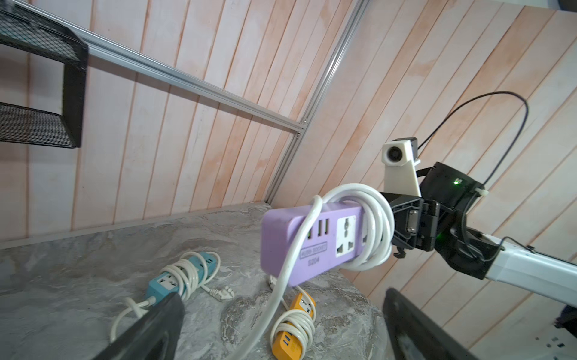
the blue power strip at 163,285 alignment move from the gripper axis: Left: 22.4 cm / down: 24.0 cm.
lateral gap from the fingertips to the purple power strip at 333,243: Right: 4.2 cm.
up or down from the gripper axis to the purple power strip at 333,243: Down.
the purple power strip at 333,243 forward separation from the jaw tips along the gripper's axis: 6.7 cm.
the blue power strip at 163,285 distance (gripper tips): 38.1 cm.
